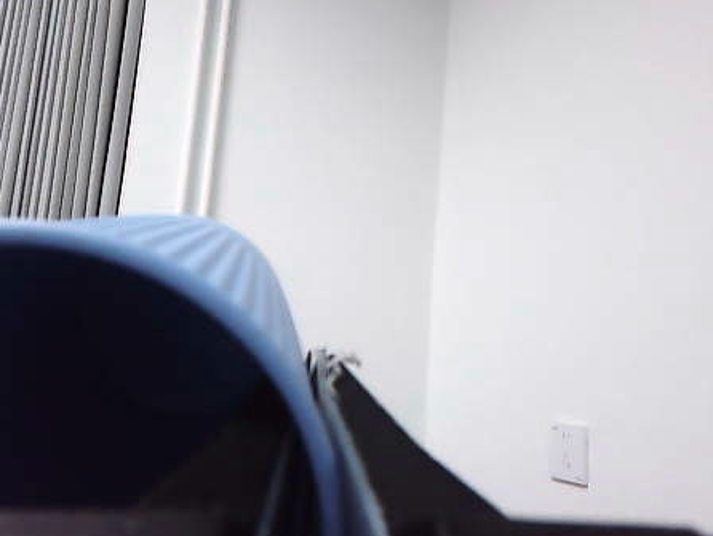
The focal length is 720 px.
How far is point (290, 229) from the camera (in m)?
1.55
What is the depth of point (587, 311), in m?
1.19
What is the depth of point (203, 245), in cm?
14.9
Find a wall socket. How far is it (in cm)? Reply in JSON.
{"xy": [569, 453], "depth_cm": 117.9}
